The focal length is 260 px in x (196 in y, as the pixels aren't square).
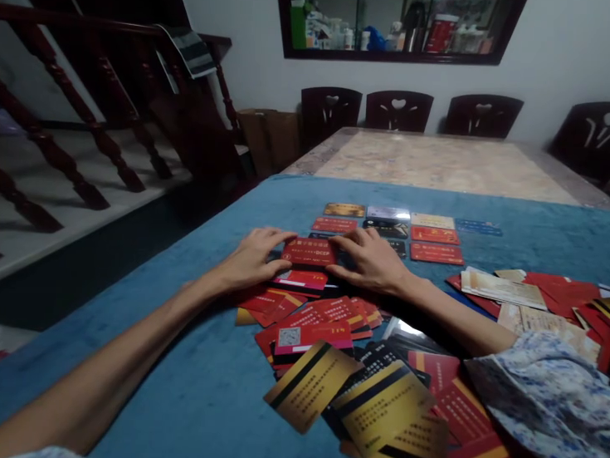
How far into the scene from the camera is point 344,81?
5.407 ft

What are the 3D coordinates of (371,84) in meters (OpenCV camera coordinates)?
(0.414, -1.180, 1.514)

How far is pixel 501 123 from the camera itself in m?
1.40

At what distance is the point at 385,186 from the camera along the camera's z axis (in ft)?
2.19

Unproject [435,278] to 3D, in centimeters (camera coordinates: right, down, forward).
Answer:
(20.1, 10.1, 38.0)

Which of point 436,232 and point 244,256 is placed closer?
point 244,256

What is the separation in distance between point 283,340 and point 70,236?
4.368ft

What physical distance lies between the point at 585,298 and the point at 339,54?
2.05m

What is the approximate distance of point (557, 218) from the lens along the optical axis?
1.684 ft

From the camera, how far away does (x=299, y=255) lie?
40.2 cm

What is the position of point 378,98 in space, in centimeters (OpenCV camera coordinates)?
(46.2, -107.7, 152.4)

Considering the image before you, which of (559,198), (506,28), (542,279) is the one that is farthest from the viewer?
(506,28)

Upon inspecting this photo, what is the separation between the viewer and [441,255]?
42.1 cm

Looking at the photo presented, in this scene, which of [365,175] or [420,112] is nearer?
[365,175]

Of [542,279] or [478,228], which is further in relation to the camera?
[478,228]

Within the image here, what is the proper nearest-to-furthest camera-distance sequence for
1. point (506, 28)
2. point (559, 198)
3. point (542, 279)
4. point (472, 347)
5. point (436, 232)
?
1. point (472, 347)
2. point (542, 279)
3. point (436, 232)
4. point (559, 198)
5. point (506, 28)

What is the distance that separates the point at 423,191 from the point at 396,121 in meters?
1.25

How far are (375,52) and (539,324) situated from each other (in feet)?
6.62

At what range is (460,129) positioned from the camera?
1495 mm

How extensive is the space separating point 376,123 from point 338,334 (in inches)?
67.93

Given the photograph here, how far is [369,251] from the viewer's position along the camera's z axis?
34.5 centimetres

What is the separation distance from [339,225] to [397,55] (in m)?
1.77

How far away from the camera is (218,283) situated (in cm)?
31.8
